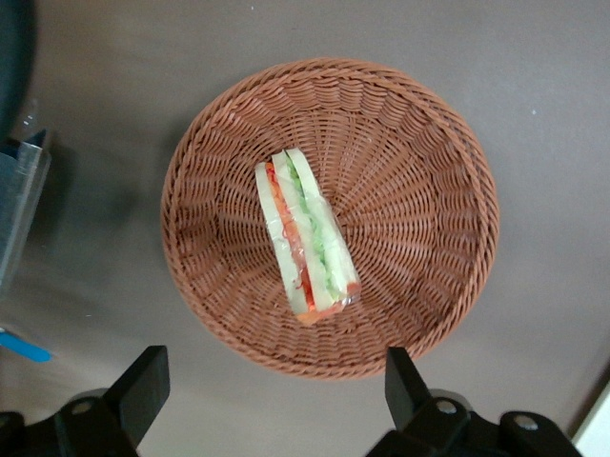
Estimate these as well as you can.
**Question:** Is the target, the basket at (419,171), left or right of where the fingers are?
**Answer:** right

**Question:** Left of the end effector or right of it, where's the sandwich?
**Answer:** right

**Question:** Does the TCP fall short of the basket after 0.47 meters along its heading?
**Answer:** No.

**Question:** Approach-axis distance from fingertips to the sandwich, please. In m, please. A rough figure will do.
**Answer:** 0.13

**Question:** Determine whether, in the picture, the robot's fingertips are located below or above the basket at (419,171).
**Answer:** Below.

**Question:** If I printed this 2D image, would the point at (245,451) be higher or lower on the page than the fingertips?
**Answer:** Lower.

